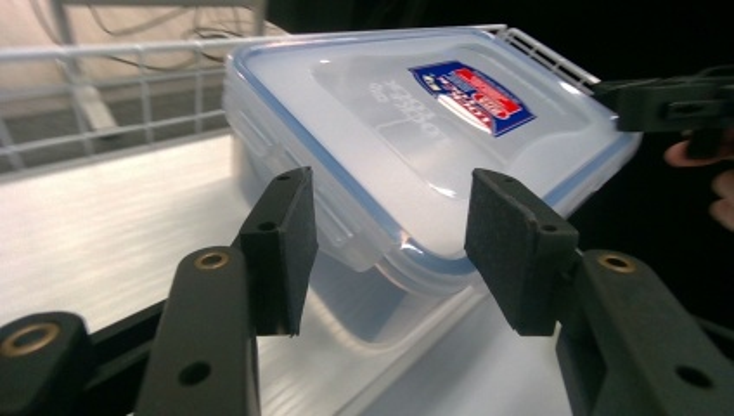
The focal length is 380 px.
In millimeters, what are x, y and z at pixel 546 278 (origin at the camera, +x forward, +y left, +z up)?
(79, -38, -15)

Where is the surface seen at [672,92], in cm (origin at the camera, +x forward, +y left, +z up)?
(18.5, -15.2, 5.7)

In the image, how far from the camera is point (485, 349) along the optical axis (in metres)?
0.403

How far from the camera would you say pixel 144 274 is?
1.120 feet

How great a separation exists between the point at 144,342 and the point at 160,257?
12.85 inches

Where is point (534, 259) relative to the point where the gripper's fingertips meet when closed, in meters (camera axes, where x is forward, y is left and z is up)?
(-0.034, -0.025, -0.009)

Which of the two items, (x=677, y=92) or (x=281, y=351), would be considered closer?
(x=677, y=92)

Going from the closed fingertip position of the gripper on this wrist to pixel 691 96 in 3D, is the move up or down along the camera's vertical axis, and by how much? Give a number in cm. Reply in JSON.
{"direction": "up", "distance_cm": 5.7}

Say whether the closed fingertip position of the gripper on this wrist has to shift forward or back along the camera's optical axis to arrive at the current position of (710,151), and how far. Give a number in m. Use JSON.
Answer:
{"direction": "forward", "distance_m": 0.120}

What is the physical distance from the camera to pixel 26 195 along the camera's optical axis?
0.359 meters

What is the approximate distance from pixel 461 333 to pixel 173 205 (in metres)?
0.340

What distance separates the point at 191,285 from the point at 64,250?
0.358 metres

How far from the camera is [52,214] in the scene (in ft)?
1.161

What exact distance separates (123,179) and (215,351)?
16.93 inches

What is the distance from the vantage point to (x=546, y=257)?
0.252 feet

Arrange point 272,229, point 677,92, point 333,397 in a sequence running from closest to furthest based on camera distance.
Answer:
point 272,229 → point 677,92 → point 333,397

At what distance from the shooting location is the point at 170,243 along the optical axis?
0.371 metres

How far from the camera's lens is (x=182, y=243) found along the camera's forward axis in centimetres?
37.5

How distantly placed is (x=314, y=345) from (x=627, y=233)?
1.778ft

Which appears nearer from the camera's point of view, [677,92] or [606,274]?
[606,274]

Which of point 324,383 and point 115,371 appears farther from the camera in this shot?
point 324,383

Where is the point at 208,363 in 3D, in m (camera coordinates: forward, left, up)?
(0.052, 0.022, -0.022)

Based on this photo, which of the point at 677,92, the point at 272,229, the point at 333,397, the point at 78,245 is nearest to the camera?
the point at 272,229

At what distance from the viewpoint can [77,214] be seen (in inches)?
14.22

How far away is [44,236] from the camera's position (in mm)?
337

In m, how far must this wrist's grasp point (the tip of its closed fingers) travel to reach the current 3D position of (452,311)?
0.322
